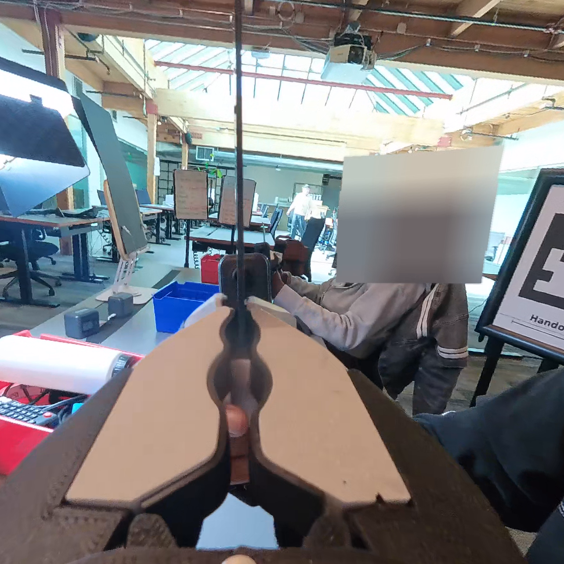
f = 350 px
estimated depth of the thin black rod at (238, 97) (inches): 7.3
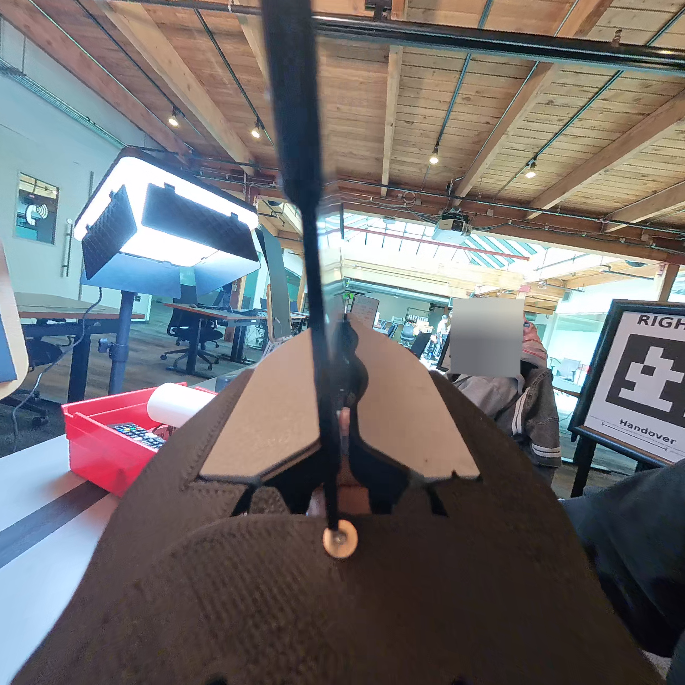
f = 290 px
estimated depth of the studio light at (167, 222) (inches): 15.2
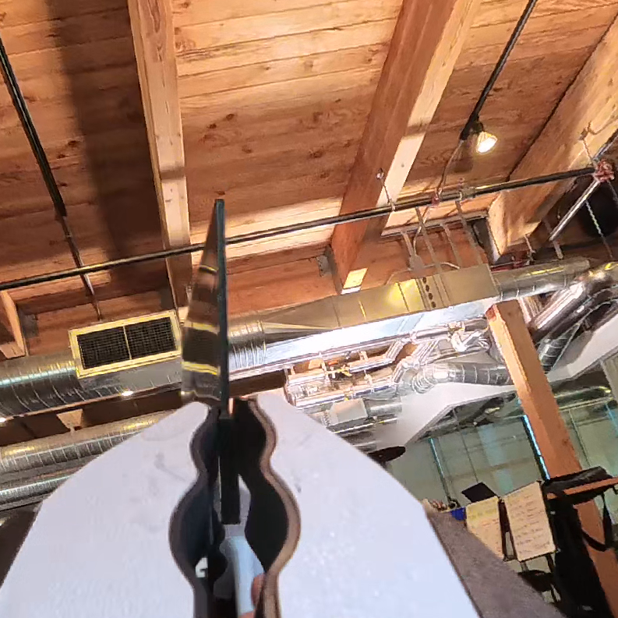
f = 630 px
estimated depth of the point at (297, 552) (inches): 3.2
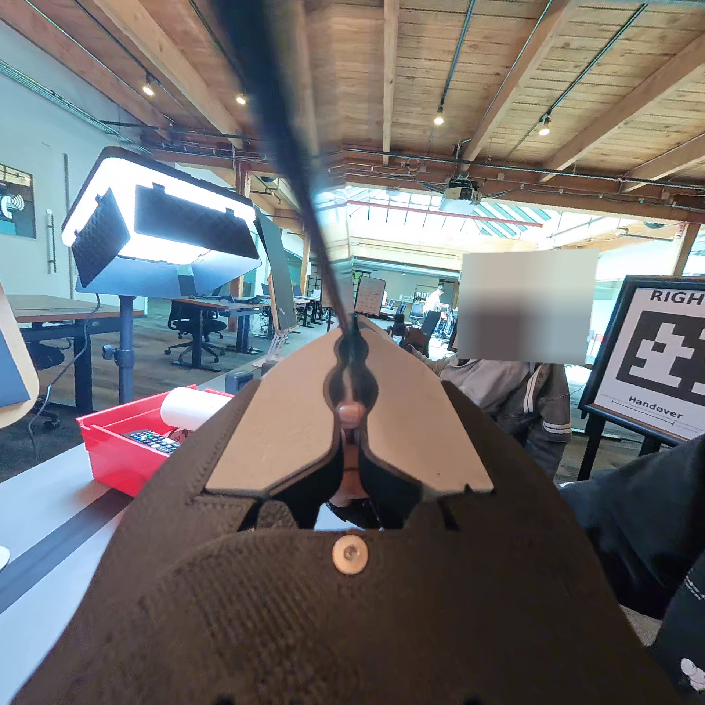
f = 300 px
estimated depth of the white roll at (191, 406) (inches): 20.6
